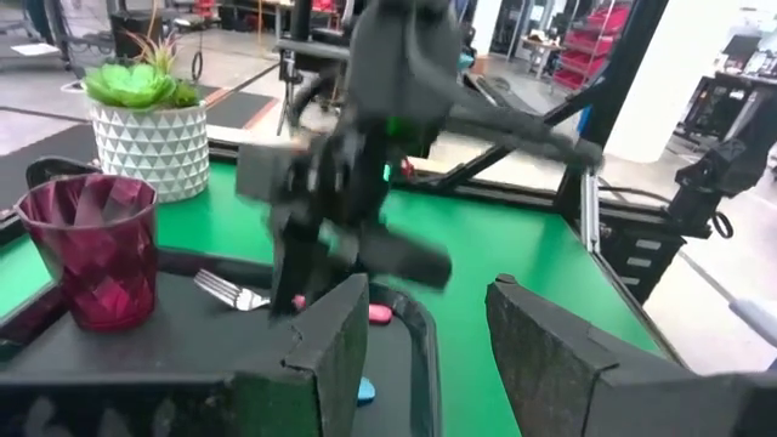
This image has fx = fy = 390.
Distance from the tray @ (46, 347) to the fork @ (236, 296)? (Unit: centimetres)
approx 15.7 centimetres
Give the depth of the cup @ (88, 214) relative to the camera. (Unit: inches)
Somewhere near 14.6 inches.
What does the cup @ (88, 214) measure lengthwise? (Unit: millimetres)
Around 142 millimetres, longest side.
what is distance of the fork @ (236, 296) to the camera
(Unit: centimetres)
It's 41.5 centimetres away.
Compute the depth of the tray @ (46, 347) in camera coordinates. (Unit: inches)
Approximately 13.2 inches.
